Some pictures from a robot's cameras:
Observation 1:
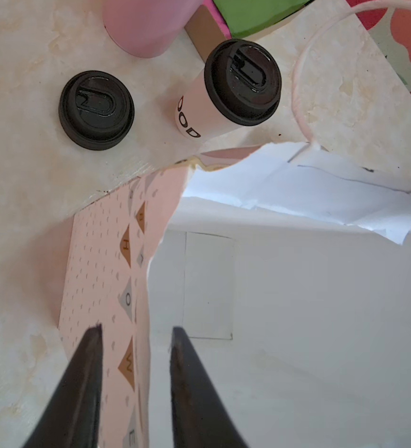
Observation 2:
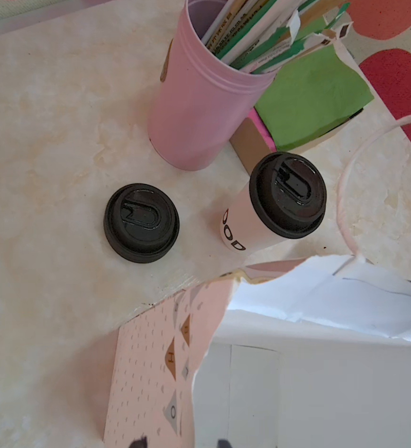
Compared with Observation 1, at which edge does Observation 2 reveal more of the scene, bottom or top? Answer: top
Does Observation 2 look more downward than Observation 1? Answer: no
